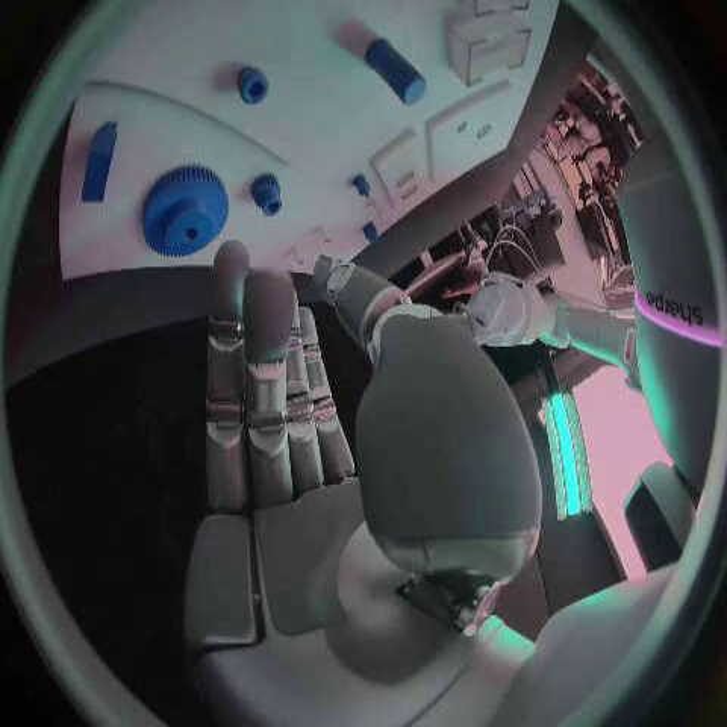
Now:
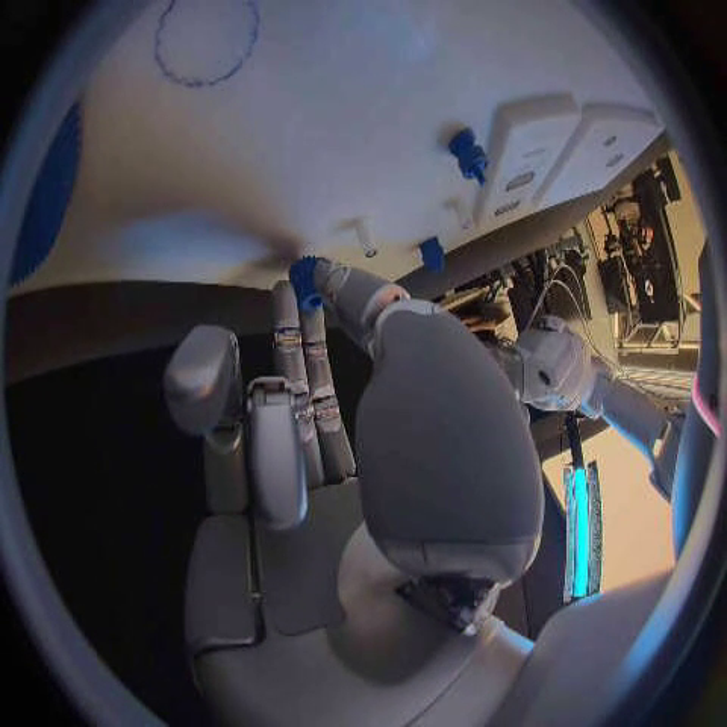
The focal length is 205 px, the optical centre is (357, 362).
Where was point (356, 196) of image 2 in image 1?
[314, 218]
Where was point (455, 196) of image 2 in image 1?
[370, 200]
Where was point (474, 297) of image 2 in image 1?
[453, 263]
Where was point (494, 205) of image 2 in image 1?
[397, 195]
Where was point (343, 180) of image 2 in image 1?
[307, 214]
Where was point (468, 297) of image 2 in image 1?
[447, 264]
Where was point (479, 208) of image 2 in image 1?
[389, 200]
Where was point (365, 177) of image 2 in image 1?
[316, 210]
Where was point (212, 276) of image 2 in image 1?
[251, 265]
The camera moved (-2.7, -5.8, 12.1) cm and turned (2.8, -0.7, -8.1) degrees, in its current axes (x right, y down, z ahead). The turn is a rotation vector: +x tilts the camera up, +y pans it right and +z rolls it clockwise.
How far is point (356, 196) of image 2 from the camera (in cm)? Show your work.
In image 1: (314, 218)
Lens distortion: too large to triangulate
Depth by eye ≈ 8.9 cm
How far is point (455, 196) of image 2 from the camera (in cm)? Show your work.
In image 1: (370, 200)
Lens distortion: too large to triangulate
Depth by eye ≈ 11.2 cm
